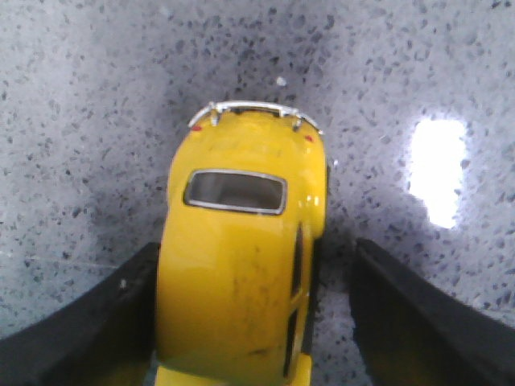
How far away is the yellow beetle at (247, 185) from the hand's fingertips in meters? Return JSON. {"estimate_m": 0.040}
